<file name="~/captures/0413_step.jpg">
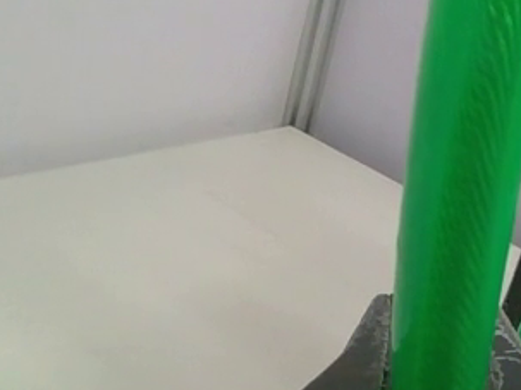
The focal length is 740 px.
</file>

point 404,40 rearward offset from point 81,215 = 19.2 centimeters
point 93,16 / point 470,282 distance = 67.0 centimeters
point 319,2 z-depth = 89.5 centimeters
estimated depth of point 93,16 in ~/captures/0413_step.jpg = 70.5 centimeters
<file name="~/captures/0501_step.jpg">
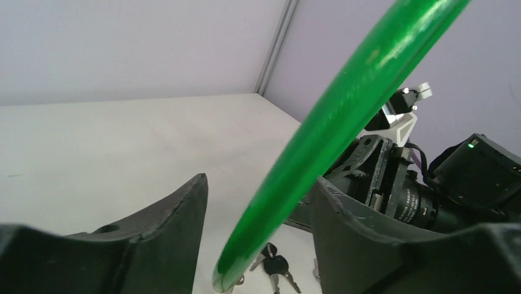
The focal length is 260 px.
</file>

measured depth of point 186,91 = 70.5 centimeters
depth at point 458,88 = 59.1 centimeters
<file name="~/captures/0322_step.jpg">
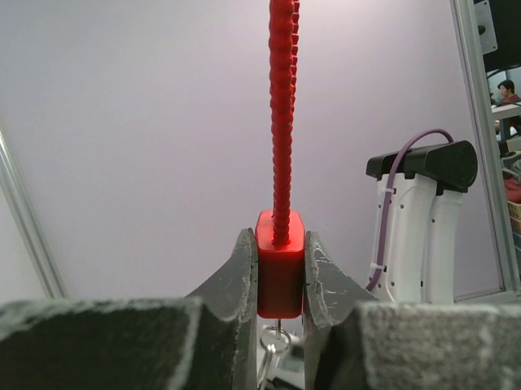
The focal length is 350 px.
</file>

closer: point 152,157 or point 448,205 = point 448,205
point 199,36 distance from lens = 74.7 centimeters
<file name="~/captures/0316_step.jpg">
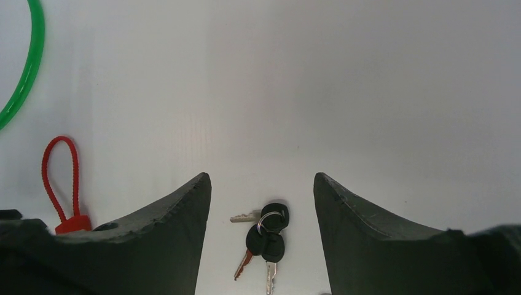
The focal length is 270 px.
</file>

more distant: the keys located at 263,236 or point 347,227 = the keys located at 263,236
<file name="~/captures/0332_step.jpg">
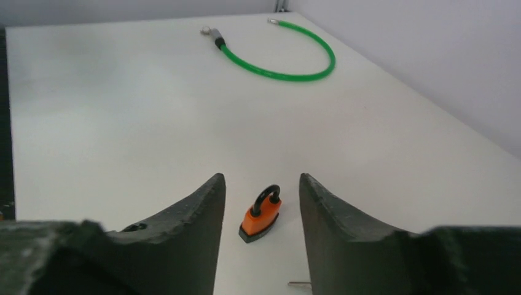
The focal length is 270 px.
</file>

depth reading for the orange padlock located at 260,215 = 25.8 centimeters
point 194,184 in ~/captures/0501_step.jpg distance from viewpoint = 12.1 centimeters
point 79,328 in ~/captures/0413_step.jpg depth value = 52.9 centimeters
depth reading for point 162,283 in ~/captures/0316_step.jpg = 8.0 centimeters
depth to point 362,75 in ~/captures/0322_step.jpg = 71.4 centimeters
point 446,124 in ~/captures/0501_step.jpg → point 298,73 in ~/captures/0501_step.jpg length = 42.6 centimeters
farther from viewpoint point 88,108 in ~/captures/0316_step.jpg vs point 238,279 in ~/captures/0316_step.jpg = point 88,108 in ~/captures/0316_step.jpg
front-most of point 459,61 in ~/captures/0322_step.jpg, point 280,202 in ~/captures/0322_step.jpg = point 280,202 in ~/captures/0322_step.jpg
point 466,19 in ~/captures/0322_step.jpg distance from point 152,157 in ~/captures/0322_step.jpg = 71.3 centimeters
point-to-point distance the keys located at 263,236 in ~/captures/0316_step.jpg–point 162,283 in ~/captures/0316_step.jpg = 14.2 centimeters
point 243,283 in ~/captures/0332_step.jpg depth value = 25.0 centimeters
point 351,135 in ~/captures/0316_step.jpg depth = 21.6 centimeters
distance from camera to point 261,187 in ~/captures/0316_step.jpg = 23.4 centimeters
